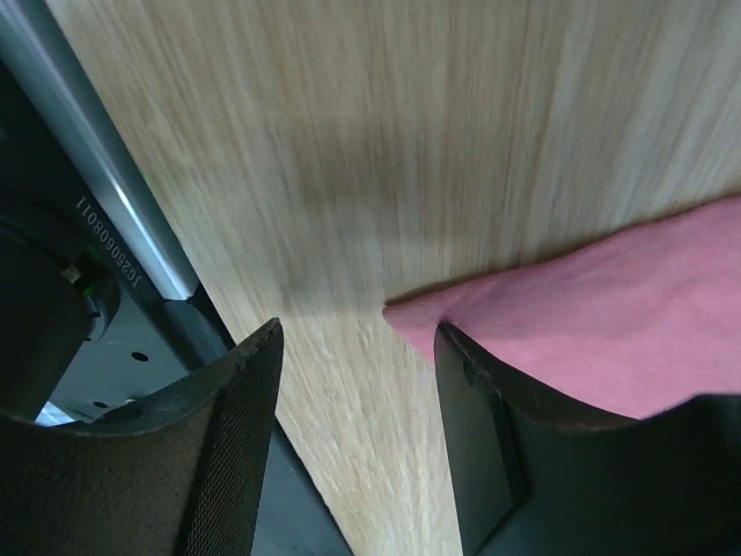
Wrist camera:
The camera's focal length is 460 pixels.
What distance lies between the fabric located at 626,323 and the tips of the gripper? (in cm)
8.4 centimeters from the fingertips.

